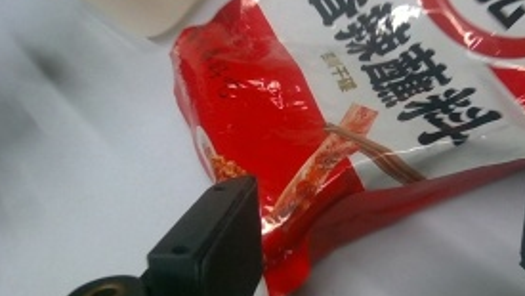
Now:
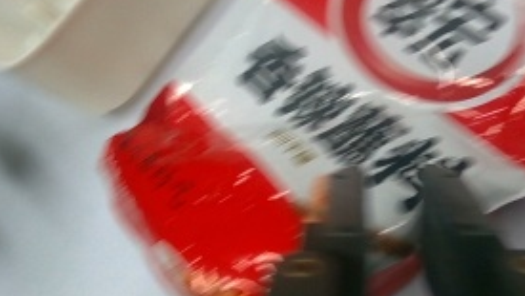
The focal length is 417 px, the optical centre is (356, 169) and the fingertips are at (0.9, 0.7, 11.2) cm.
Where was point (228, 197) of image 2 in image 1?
[269, 102]
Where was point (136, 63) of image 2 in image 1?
out of view
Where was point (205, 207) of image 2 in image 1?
[246, 105]
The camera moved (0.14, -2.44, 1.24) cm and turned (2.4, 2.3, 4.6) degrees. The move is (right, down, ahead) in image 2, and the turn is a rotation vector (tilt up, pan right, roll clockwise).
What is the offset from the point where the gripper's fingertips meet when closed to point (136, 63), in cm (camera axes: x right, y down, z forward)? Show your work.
Match in image 1: out of view, so can't triangulate
Depth by eye ≈ 19.9 cm
Right of the camera = (x - centre x) * depth / focal length = (136 - 356) * 19.9 / 417 = -10.5 cm
Down from the camera = (y - centre y) * depth / focal length = (63 - 169) * 19.9 / 417 = -5.1 cm
From the fingertips = (right, down, depth) - fingertips = (-10.5, -5.1, 19.9) - (0.9, 0.7, 11.2) = (-11.4, -5.8, 8.7) cm
Between the fingers? no
